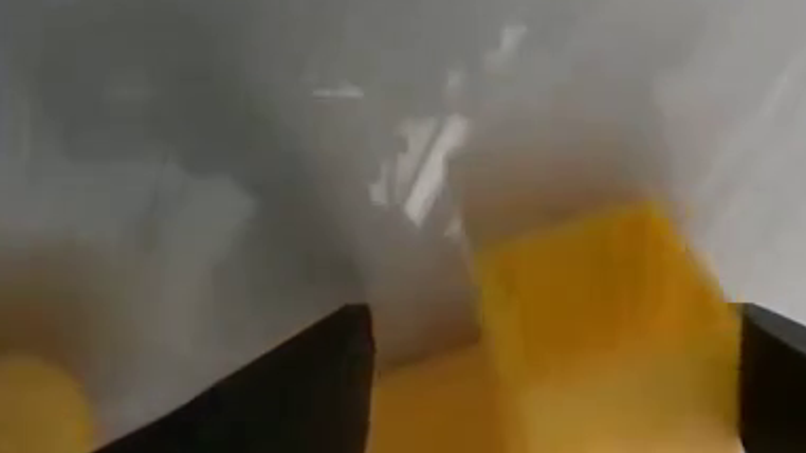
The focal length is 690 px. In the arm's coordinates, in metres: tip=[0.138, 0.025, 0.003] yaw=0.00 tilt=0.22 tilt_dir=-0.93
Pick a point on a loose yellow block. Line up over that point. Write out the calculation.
Loose yellow block: pixel (599, 354)
Spot straight below the gripper: (546, 344)
Error right in the image ≈ 0.004 m
Error up in the image ≈ 0.008 m
Image right, in the arm's axes = (cos(yaw), sin(yaw)) = (cos(0.00), sin(0.00)) = (1.000, 0.000)
Image up, in the arm's axes = (-sin(yaw), cos(yaw)) = (0.000, 1.000)
Move = error right · image right + error up · image up = 0.004 · (1.000, 0.000) + 0.008 · (0.000, 1.000) = (0.004, 0.008) m
Target = tip + move = (0.138, 0.025) + (0.004, 0.008) = (0.142, 0.033) m
Distance to move = √(0.004² + 0.008²) = 0.009 m
Lined up before moving (within 0.02 m)? 0.009 < 0.02, so yes
